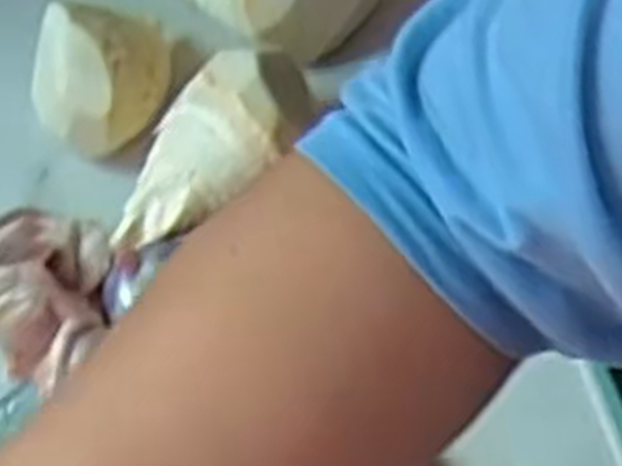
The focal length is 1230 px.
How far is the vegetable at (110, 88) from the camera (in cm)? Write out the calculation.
Endpoints: (101, 6), (101, 158)
Physical size ≈ 7.0 cm
Apparent size = 158 - 6 = 152 px
Depth = focal length · physical size / apparent size = 1230 · 7.0 / 152 = 56.6 cm
